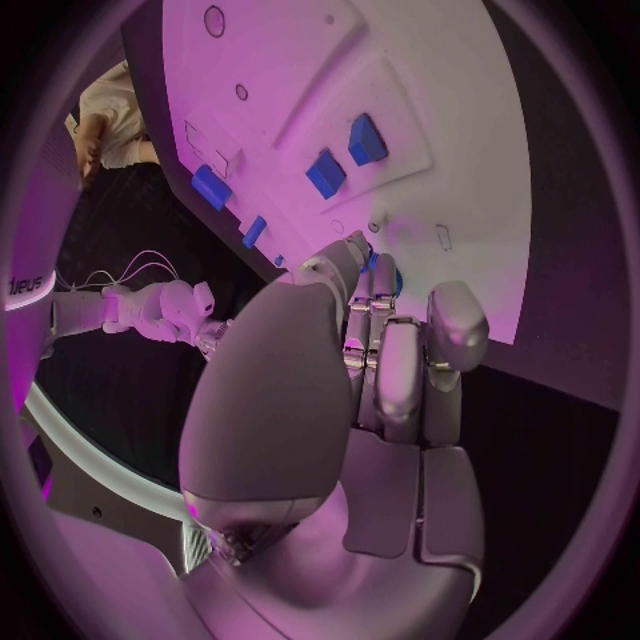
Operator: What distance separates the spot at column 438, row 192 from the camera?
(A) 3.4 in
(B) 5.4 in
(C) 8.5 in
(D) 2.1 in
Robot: A
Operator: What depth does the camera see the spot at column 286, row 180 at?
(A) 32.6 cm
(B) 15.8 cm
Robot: B
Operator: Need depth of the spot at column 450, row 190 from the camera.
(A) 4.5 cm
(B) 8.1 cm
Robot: B
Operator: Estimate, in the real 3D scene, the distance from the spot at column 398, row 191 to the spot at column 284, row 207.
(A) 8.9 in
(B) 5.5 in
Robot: B
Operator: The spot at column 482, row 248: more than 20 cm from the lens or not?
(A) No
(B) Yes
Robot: A
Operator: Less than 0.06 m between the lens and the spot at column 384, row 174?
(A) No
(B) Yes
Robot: A
